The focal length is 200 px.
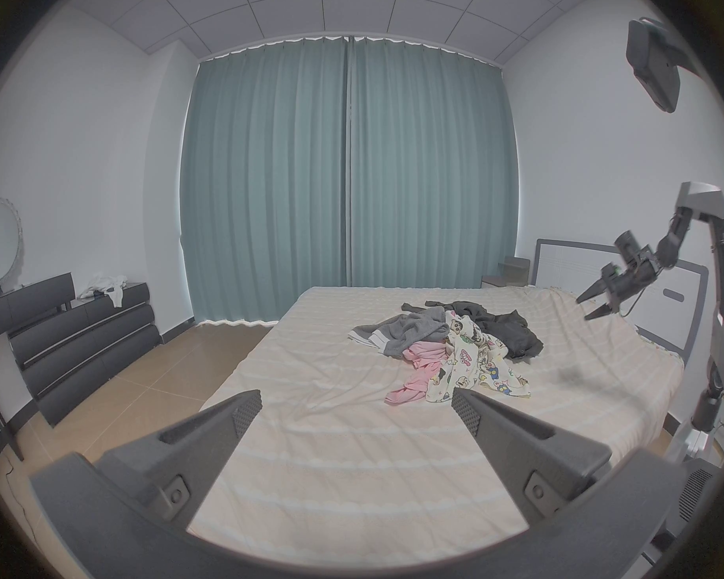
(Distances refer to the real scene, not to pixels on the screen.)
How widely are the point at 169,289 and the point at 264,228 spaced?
105.5 cm

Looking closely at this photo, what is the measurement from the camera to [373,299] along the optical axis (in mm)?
1213

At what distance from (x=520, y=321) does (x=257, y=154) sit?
6.860 feet

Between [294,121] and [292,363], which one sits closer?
[292,363]

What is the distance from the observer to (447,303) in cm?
114.9

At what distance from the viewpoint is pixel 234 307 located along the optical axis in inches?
68.47

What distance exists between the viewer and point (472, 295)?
1.296 meters

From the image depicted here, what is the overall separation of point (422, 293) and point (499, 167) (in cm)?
157.0

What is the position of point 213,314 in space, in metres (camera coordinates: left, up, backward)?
(1.465, -0.240, -1.722)

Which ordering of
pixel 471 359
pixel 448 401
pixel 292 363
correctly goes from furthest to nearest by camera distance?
1. pixel 292 363
2. pixel 471 359
3. pixel 448 401

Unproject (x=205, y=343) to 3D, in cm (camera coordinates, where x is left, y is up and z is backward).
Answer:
(131.1, -44.9, -140.6)

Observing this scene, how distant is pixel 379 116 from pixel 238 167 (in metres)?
1.284

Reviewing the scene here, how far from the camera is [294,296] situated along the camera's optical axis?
5.784 feet

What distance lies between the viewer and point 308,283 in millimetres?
1737

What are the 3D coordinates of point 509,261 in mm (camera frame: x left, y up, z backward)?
(-1509, 287, -1810)

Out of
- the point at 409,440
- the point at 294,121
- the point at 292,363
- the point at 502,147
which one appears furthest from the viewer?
the point at 502,147

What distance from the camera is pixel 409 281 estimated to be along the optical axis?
5.903 ft

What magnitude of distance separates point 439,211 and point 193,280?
7.760 feet

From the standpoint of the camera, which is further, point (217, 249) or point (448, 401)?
point (217, 249)

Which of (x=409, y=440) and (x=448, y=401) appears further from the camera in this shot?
(x=448, y=401)

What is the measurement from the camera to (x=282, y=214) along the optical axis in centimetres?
157.5

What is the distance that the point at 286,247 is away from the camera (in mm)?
1651

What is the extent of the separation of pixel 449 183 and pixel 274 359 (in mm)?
1857
